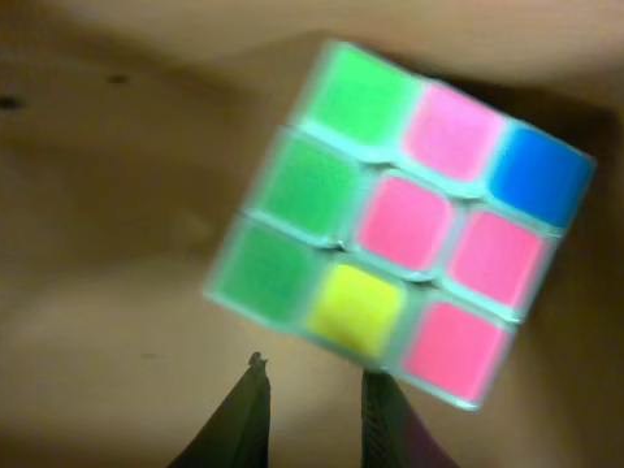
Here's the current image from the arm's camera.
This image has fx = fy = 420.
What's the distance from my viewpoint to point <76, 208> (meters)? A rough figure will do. Approximately 0.14 m
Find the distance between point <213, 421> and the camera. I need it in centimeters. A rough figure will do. Approximately 7 cm
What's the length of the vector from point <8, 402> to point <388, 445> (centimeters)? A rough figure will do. Approximately 14 cm
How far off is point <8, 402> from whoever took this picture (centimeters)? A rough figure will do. Approximately 14 cm
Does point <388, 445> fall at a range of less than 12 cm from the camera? Yep
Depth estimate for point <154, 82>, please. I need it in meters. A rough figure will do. Approximately 0.14 m
